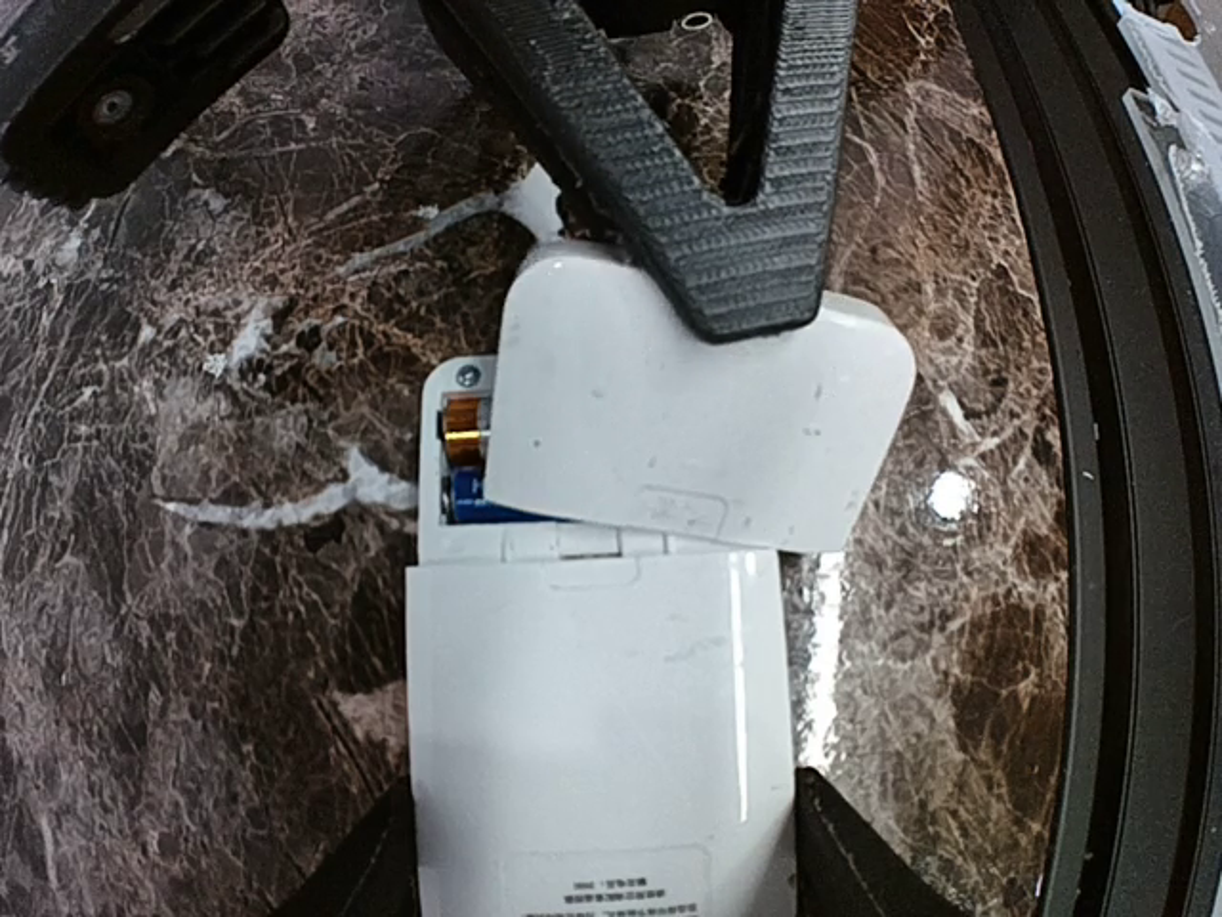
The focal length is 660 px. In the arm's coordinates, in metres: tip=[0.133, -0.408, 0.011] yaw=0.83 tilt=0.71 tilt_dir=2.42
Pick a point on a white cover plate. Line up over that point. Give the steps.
White cover plate: pixel (634, 425)
Going straight down, the gripper lands at: (610, 808)
Gap right in the picture ~ 0.004 m
Gap up in the picture ~ 0.053 m
Picture right, in the arm's axes = (cos(yaw), sin(yaw)) = (cos(0.83), sin(0.83)) = (0.675, 0.738)
Picture up, in the arm's axes = (-sin(yaw), cos(yaw)) = (-0.738, 0.675)
Move = gap right * picture right + gap up * picture up = 0.004 * (0.675, 0.738) + 0.053 * (-0.738, 0.675) = (-0.036, 0.039) m
Goal = tip + move = (0.133, -0.408) + (-0.036, 0.039) = (0.097, -0.369) m
Length of the move = sqrt((-0.036)**2 + 0.039**2) = 0.053 m
Lined up to begin with (within 0.02 m)? 0.053 >= 0.02, so no
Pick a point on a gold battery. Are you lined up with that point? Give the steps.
Gold battery: pixel (468, 415)
Going straight down, the gripper lands at: (610, 808)
Gap right in the picture ~ -0.020 m
Gap up in the picture ~ 0.060 m
Picture right, in the arm's axes = (cos(yaw), sin(yaw)) = (cos(0.83), sin(0.83)) = (0.675, 0.738)
Picture up, in the arm's axes = (-sin(yaw), cos(yaw)) = (-0.738, 0.675)
Move = gap right * picture right + gap up * picture up = -0.020 * (0.675, 0.738) + 0.060 * (-0.738, 0.675) = (-0.058, 0.026) m
Goal = tip + move = (0.133, -0.408) + (-0.058, 0.026) = (0.075, -0.382) m
Length of the move = sqrt((-0.058)**2 + 0.026**2) = 0.064 m
Lined up (within 0.02 m)? 0.064 >= 0.02, so no
